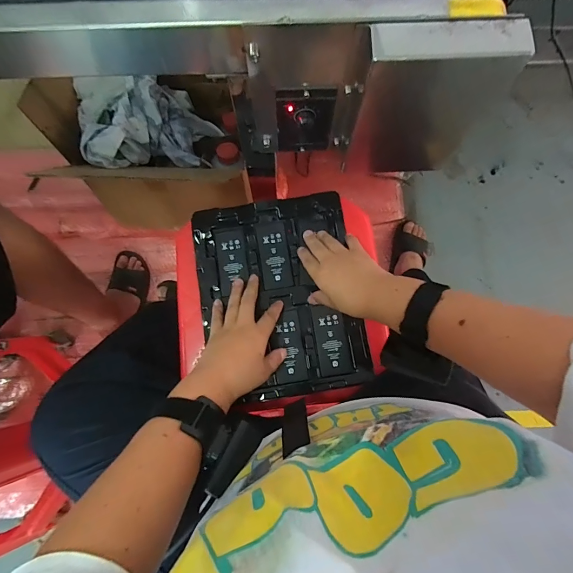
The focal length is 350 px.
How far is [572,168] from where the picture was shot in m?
1.103

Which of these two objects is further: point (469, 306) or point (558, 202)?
point (558, 202)

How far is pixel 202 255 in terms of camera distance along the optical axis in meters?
0.501

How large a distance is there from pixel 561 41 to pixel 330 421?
158.3cm

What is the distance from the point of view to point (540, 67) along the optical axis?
1.090 metres

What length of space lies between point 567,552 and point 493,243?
114.1 cm

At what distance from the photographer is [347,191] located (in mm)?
1027

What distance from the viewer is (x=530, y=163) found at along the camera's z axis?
3.642 ft

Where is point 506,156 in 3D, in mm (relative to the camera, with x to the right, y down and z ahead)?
(698, -413, 1104)

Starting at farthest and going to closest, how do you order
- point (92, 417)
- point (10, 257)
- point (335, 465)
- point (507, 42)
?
point (10, 257) → point (92, 417) → point (507, 42) → point (335, 465)

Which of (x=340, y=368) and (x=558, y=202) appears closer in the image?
(x=340, y=368)

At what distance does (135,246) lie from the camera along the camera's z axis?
1.039 meters

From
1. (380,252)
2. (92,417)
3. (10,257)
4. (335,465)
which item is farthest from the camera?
(380,252)

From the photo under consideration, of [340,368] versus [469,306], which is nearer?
[469,306]

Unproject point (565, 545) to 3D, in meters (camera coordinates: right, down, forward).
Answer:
(0.103, 0.096, 0.129)

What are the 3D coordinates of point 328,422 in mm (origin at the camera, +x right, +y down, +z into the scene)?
(40, 132, 335)

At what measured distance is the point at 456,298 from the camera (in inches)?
11.95

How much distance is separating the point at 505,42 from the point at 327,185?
0.770m

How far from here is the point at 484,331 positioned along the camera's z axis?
0.924 ft

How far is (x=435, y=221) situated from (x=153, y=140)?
816mm

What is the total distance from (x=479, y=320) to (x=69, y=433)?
449 mm

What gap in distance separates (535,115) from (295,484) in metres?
1.396

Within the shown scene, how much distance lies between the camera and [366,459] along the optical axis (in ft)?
0.745
